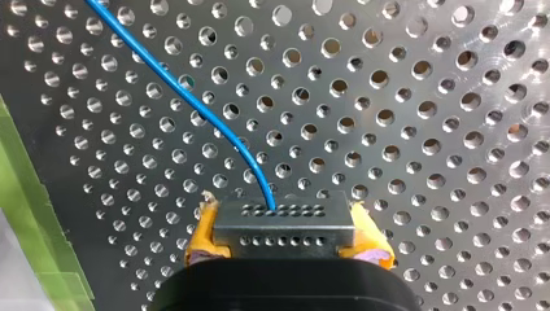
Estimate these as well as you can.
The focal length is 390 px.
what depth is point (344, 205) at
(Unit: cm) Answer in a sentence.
The depth of point (344, 205) is 13.0 centimeters.

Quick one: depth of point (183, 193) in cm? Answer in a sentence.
Along the camera's viewing axis, point (183, 193) is 24.3 centimeters out.

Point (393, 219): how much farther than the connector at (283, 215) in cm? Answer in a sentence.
In this image, point (393, 219) is behind the connector at (283, 215) by roughly 9.7 centimeters.

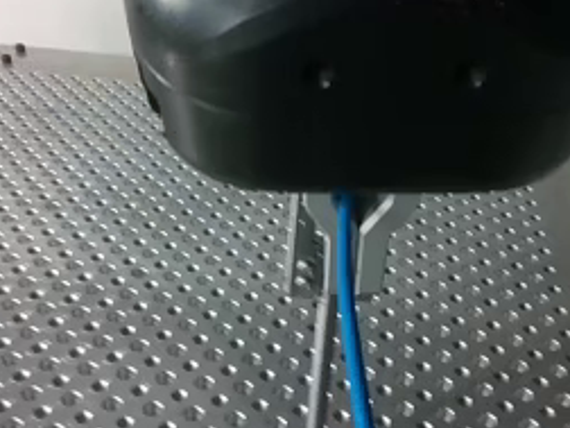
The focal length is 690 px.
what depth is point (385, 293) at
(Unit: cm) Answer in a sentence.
The depth of point (385, 293) is 41.1 centimeters.

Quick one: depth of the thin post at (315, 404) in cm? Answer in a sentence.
Along the camera's viewing axis, the thin post at (315, 404) is 27.7 centimeters out.

